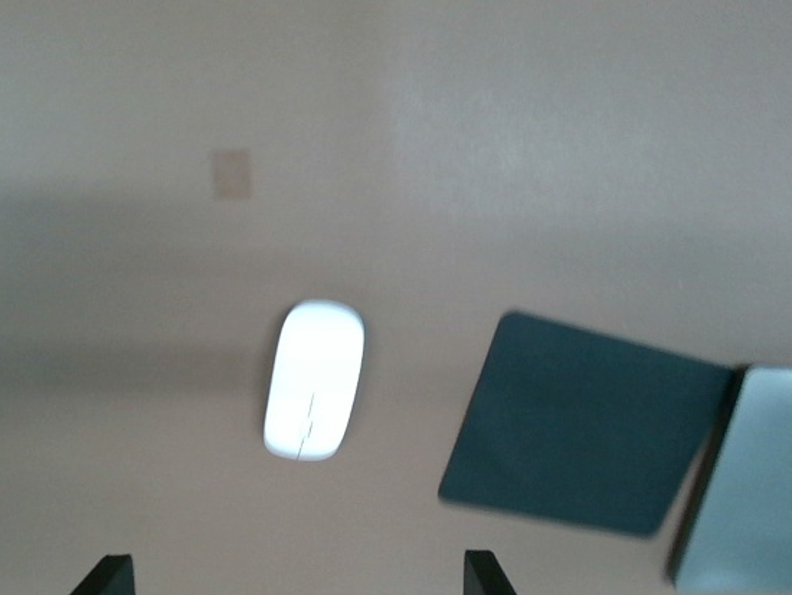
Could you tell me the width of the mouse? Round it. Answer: Approx. 6 cm
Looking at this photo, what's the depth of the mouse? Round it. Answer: Approx. 39 cm
